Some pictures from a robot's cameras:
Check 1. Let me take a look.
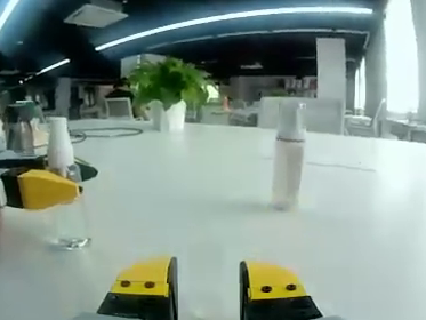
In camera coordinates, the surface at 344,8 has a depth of 3.0 meters.
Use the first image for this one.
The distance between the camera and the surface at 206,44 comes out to 5.0 meters.
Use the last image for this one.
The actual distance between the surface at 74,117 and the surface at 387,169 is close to 5.9 meters.
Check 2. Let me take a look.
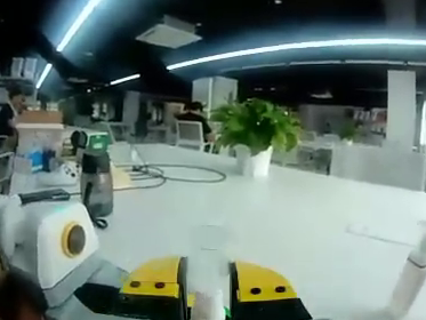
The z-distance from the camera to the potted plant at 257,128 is 0.9 meters.
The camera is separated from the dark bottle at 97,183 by 0.4 meters.
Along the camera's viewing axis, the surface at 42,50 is 3.9 meters out.
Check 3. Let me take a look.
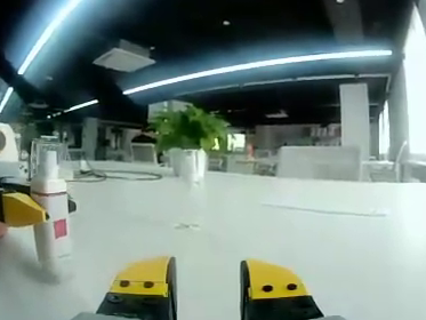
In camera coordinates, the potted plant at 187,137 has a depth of 1.0 meters.
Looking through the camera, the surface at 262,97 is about 5.3 meters away.
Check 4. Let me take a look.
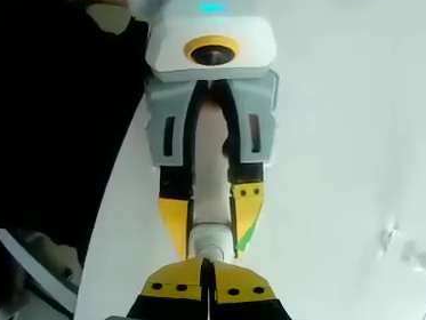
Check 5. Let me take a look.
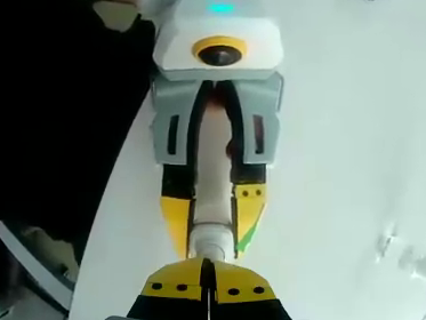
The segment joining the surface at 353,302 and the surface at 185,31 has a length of 0.4 meters.
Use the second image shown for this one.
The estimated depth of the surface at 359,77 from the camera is 4.5 meters.
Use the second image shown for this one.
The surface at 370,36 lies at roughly 2.9 meters from the camera.
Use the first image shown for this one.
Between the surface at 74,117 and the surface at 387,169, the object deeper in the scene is the surface at 74,117.
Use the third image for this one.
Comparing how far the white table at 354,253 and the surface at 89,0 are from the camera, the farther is the surface at 89,0.
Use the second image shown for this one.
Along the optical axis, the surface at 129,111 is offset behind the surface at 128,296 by 5.5 meters.
